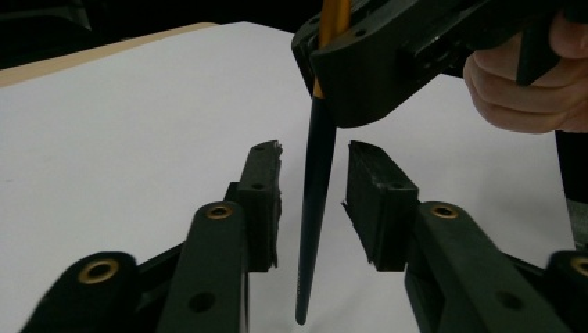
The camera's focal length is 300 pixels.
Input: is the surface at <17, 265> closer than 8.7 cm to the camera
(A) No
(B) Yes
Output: (A)
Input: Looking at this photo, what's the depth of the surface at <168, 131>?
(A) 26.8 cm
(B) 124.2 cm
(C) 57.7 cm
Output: (A)
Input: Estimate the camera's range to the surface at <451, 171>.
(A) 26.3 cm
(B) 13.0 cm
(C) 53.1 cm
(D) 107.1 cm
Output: (A)
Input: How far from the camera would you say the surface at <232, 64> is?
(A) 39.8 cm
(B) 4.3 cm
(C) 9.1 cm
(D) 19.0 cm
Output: (A)
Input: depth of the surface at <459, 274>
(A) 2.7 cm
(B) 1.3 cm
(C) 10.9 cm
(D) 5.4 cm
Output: (D)
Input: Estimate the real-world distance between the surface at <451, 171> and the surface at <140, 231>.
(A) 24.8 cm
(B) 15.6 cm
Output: (A)
